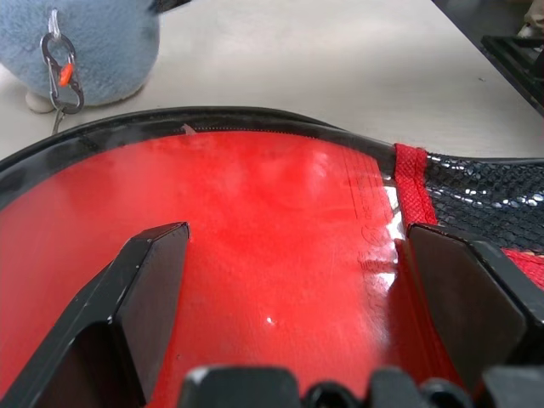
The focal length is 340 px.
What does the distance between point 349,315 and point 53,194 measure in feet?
0.354

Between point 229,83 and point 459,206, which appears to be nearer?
point 459,206

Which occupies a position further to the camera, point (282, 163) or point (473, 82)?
point (473, 82)

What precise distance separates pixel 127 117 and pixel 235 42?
138 mm

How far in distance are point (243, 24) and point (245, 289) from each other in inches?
9.35

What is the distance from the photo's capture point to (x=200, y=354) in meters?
0.088

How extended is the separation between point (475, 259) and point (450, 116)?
0.458 feet

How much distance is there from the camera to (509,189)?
12.4 cm

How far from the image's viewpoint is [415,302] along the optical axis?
0.317 feet

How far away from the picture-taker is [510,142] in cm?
17.0

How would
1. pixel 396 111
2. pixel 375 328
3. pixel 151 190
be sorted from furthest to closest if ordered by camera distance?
pixel 396 111 → pixel 151 190 → pixel 375 328

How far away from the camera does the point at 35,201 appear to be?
11.5cm

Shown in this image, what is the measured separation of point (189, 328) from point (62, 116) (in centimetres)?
13.4

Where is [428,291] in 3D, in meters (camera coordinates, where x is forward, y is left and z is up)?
(0.092, -0.043, -0.023)

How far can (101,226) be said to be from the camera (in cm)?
11.1

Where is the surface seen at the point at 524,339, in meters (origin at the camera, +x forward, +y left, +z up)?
(0.060, -0.045, -0.024)

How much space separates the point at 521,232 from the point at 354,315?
7.0 cm

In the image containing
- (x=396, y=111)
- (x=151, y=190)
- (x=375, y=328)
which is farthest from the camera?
(x=396, y=111)

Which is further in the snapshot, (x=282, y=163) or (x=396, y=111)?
(x=396, y=111)

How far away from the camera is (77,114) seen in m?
0.167

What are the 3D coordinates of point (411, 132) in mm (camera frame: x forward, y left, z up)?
(173, -72, 38)

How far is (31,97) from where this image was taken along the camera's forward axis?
0.168 meters

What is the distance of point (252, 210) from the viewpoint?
118mm
